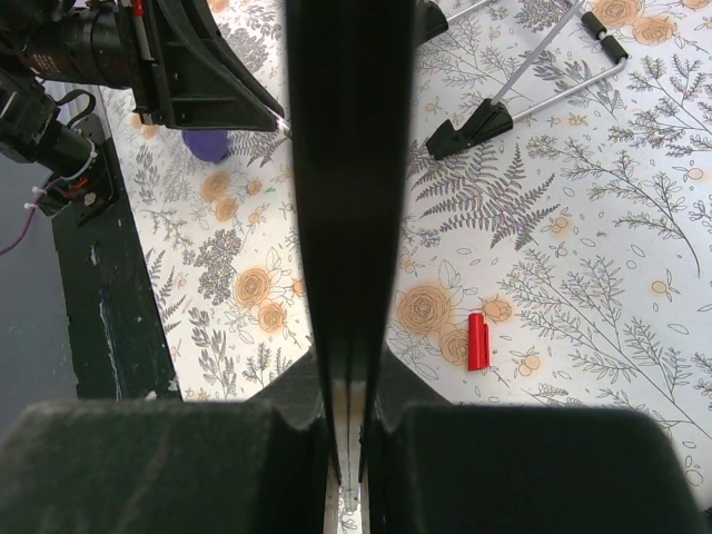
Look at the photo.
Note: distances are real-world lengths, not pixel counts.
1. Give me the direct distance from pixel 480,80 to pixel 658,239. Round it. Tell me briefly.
0.21 m or so.
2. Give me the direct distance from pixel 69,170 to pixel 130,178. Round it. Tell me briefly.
0.09 m or so.
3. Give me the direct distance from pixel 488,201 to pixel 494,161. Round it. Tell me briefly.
0.04 m or so.
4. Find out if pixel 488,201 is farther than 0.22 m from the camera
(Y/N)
Y
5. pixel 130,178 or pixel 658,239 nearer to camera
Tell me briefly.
Pixel 658,239, by the look of it.
